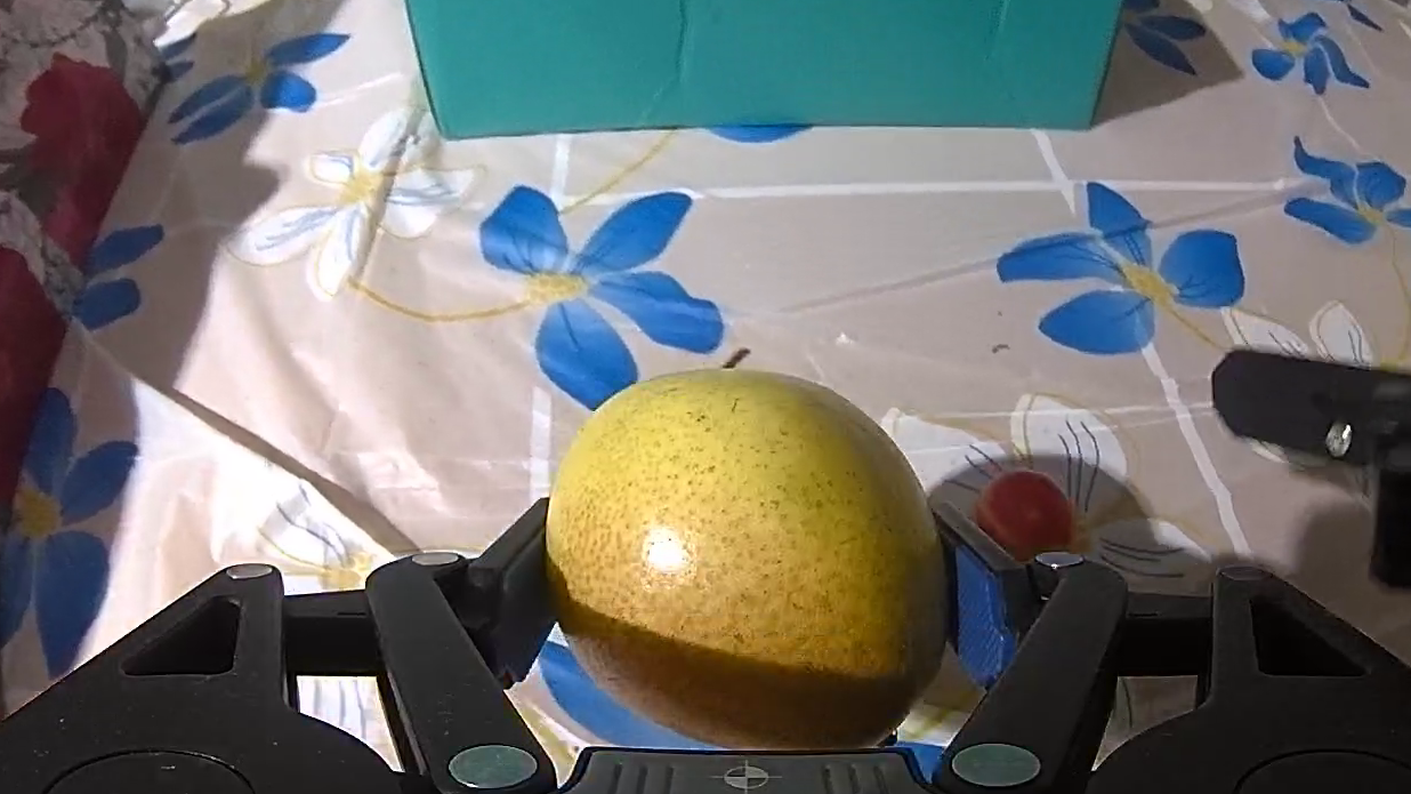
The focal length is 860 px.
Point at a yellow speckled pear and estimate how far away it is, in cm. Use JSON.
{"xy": [742, 547], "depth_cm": 10.4}
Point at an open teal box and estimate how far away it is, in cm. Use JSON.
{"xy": [765, 5], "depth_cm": 30.3}
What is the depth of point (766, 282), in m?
0.287
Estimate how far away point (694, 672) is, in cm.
10.4
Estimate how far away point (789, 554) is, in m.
0.103
